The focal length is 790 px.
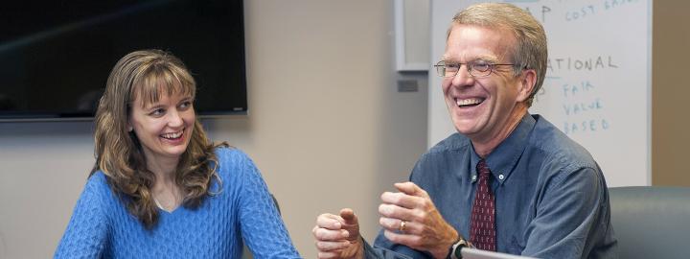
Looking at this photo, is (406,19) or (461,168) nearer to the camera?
(461,168)

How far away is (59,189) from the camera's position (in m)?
3.02

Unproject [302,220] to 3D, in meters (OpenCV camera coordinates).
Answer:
(-0.18, 0.38, 3.28)

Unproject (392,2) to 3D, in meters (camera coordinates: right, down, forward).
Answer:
(0.20, -0.52, 3.25)

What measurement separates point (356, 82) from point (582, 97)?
921 mm

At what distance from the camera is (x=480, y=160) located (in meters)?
1.48

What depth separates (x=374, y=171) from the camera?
332 cm

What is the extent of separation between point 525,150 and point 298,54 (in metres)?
1.87

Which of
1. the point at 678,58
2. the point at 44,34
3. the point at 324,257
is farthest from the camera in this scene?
the point at 678,58

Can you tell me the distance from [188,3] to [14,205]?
1.01m

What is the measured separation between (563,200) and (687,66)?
239 cm

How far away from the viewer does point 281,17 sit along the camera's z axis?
316 centimetres

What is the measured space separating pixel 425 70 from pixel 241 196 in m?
1.54

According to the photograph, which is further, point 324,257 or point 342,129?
point 342,129

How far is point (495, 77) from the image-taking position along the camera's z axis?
4.62ft

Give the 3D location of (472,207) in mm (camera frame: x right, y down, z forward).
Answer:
(236, 144, 1455)

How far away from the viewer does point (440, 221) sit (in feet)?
4.27

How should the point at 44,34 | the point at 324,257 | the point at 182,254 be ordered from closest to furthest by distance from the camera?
the point at 324,257 < the point at 182,254 < the point at 44,34

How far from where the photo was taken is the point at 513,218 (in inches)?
55.5

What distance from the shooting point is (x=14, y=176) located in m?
2.98

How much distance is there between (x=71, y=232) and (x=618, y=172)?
1910 mm

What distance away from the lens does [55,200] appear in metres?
3.02

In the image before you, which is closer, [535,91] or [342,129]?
[535,91]
